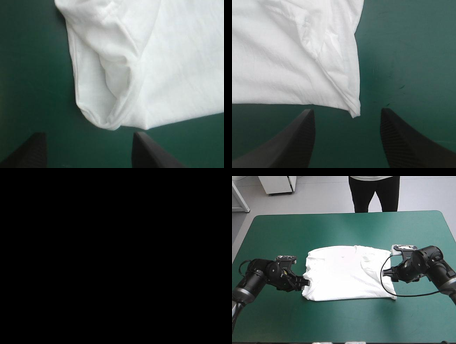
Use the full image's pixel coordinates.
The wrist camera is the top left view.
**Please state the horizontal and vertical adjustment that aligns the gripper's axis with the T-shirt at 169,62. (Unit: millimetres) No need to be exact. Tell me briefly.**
Move the gripper 79 mm to the right and 22 mm up.

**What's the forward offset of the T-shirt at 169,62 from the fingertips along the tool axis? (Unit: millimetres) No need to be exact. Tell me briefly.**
110 mm in the pointing direction.

